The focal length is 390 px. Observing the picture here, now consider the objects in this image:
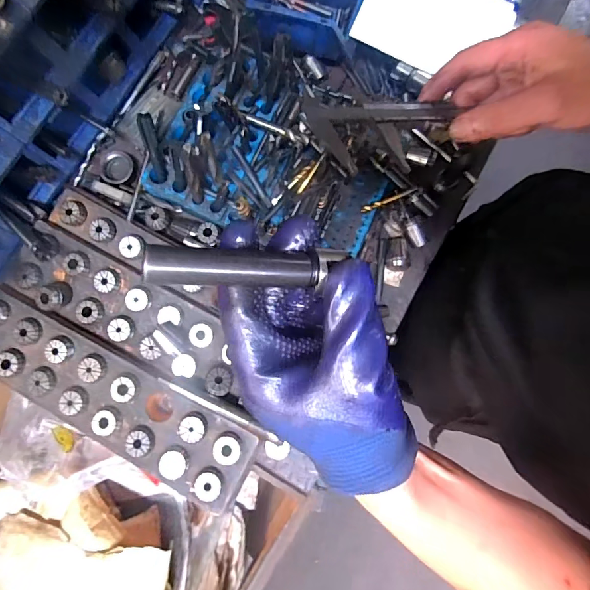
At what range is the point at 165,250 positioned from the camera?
0.188m

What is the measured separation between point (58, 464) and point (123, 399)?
421 millimetres

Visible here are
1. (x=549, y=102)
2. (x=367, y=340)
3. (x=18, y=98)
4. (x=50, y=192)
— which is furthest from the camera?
(x=50, y=192)

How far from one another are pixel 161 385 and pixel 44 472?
44.8cm

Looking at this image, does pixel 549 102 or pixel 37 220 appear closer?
pixel 549 102

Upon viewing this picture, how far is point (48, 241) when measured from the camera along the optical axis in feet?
1.508

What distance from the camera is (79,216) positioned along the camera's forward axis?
47.1cm

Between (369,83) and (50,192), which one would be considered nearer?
(50,192)

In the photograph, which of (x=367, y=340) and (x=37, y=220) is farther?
(x=37, y=220)

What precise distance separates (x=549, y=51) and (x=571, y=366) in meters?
0.218

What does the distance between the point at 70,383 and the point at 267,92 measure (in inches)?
17.26

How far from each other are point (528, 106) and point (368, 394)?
0.228 m

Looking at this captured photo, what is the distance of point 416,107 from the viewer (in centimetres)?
30.5

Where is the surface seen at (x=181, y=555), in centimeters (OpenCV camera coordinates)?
(-21.6, 48.3, 77.2)

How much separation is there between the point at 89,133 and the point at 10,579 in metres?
0.772

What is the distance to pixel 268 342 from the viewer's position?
0.218 metres

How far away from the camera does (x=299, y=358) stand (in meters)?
0.232

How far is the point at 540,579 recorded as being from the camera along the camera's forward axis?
27.3 centimetres

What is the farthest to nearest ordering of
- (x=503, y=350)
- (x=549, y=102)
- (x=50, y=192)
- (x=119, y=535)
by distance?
1. (x=119, y=535)
2. (x=50, y=192)
3. (x=503, y=350)
4. (x=549, y=102)

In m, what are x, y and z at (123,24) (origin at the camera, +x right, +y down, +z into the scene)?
(-0.230, -0.363, 0.476)

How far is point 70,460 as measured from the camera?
743mm

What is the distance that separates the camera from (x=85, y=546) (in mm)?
674

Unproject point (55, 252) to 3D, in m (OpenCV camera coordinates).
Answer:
(-0.298, -0.054, 0.464)
